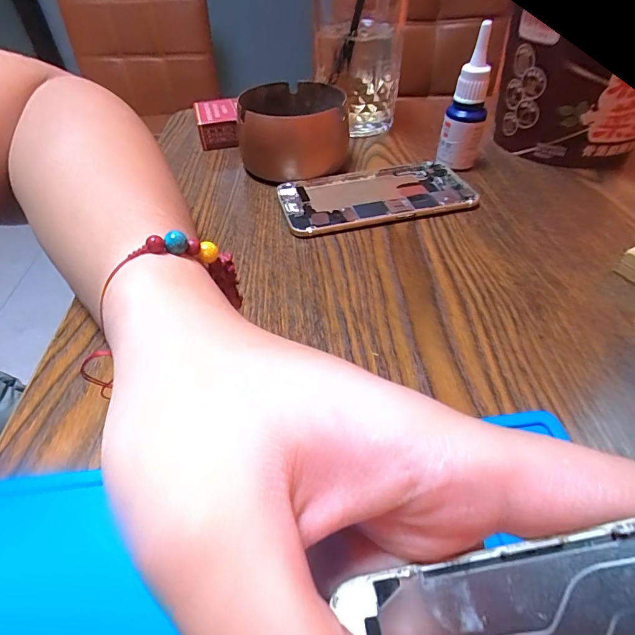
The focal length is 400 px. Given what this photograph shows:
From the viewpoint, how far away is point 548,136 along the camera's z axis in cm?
31.1

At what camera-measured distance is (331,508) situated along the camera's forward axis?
3.10 inches

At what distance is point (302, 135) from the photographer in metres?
0.304

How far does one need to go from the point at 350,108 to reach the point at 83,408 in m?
0.323

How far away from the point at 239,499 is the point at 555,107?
349 mm

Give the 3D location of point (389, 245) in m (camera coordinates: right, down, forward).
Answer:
(0.046, -0.046, 0.252)

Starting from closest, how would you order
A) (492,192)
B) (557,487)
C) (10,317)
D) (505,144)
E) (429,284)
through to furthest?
(557,487)
(429,284)
(492,192)
(505,144)
(10,317)

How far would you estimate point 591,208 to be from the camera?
0.288 m

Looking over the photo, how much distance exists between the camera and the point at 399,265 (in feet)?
0.780

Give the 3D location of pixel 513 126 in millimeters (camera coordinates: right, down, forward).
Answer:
(162, -159, 329)

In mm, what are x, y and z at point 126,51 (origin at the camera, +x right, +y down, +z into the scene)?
(-578, -805, 1201)

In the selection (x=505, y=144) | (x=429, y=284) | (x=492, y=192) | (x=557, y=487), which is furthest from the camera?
(x=505, y=144)

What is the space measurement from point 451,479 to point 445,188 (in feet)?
0.855

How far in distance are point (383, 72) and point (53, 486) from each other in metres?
0.375

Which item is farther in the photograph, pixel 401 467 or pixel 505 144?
pixel 505 144

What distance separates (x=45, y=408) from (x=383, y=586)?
16.0 centimetres

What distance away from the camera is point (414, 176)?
1.014ft

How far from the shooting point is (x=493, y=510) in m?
0.075

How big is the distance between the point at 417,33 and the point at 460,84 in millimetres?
632

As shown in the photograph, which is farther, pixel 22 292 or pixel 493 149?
pixel 22 292

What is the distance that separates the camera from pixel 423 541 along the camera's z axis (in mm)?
81

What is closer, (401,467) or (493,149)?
(401,467)

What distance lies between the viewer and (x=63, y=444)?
0.161 m
